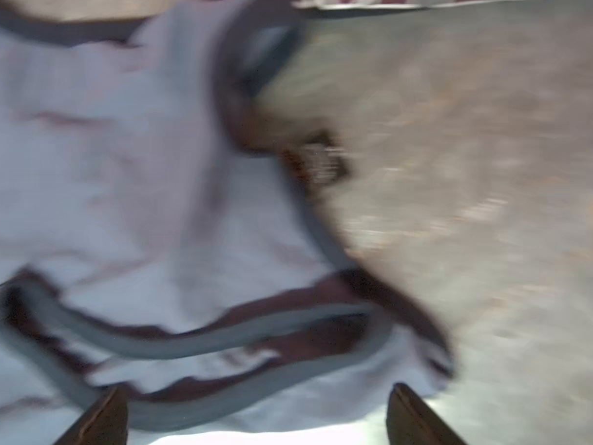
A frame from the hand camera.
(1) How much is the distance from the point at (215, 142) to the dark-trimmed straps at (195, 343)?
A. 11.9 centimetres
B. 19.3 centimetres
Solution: A
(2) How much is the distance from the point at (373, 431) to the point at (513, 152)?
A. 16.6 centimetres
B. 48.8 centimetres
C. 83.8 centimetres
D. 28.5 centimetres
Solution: A
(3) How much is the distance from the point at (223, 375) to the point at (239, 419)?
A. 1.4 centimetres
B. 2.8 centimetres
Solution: B
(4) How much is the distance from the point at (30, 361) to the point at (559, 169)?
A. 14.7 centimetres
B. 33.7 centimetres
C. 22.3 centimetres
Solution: B
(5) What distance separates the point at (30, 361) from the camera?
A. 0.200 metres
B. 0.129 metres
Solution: A
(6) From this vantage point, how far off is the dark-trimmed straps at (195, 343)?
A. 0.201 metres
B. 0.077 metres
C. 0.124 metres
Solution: A
